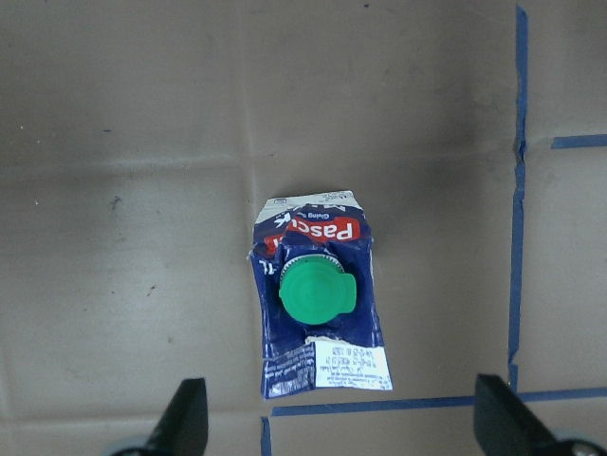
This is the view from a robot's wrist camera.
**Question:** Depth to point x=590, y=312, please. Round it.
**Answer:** About 41 centimeters

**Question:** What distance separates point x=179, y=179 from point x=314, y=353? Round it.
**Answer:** About 22 centimeters

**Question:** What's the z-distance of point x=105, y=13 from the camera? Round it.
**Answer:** About 35 centimeters

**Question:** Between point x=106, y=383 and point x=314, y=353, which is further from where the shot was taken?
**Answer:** Point x=106, y=383

